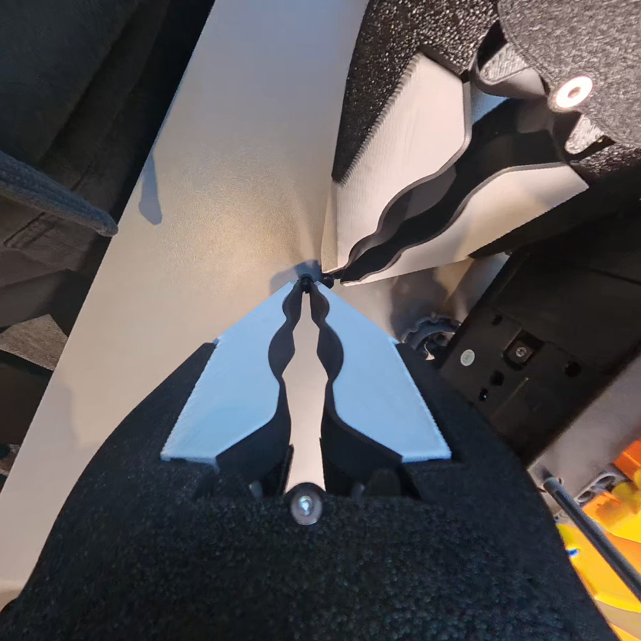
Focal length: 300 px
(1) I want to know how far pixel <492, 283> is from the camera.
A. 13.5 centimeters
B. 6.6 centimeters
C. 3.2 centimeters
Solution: A. 13.5 centimeters
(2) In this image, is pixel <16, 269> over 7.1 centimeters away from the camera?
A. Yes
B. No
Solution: A. Yes
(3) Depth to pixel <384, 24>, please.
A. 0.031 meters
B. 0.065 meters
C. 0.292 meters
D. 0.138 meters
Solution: B. 0.065 meters
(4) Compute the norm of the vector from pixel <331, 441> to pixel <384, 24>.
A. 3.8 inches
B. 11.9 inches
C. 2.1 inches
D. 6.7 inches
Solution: A. 3.8 inches
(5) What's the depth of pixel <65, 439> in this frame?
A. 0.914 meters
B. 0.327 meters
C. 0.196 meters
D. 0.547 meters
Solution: C. 0.196 meters
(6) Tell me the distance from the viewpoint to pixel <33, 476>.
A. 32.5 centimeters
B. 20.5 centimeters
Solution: B. 20.5 centimeters
